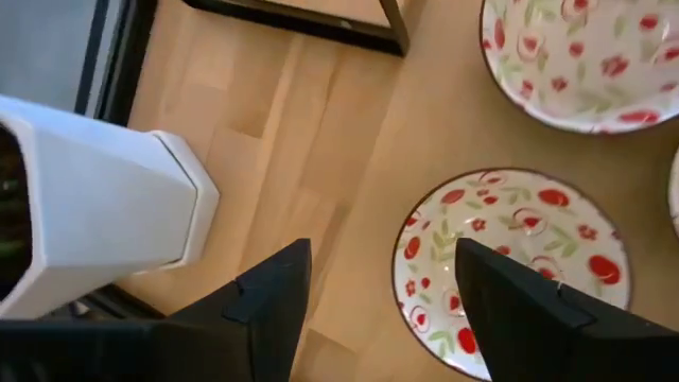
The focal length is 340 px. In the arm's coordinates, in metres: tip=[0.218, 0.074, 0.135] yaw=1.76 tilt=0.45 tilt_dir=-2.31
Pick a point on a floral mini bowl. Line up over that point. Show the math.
Floral mini bowl: at (580, 54)
Spot straight below the gripper: (407, 226)
Offset right in the picture ≈ 0.104 m
Offset up in the picture ≈ 0.105 m
Picture right, in the arm's axes = (cos(yaw), sin(yaw)) = (cos(1.76), sin(1.76)) = (-0.188, 0.982)
Picture up, in the arm's axes = (-sin(yaw), cos(yaw)) = (-0.982, -0.188)
Move = offset right × picture right + offset up × picture up = 0.104 × (-0.188, 0.982) + 0.105 × (-0.982, -0.188) = (-0.123, 0.082) m
Goal = tip + move = (0.218, 0.074) + (-0.123, 0.082) = (0.095, 0.156) m
Length of the move = √((-0.123)² + 0.082²) = 0.148 m
Lined up before moving (within 0.02 m)? 0.148 ≥ 0.02, so no
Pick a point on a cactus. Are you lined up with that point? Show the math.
Cactus: at (15, 211)
Spot straight below the gripper: (407, 226)
Offset right in the picture ≈ -0.206 m
Offset up in the picture ≈ 0.011 m
Picture right, in the arm's axes = (cos(yaw), sin(yaw)) = (cos(1.76), sin(1.76)) = (-0.188, 0.982)
Picture up, in the arm's axes = (-sin(yaw), cos(yaw)) = (-0.982, -0.188)
Move = offset right × picture right + offset up × picture up = -0.206 × (-0.188, 0.982) + 0.011 × (-0.982, -0.188) = (0.028, -0.204) m
Goal = tip + move = (0.218, 0.074) + (0.028, -0.204) = (0.246, -0.130) m
Length of the move = √(0.028² + (-0.204)²) = 0.206 m
Lined up (within 0.02 m)? 0.206 ≥ 0.02, so no
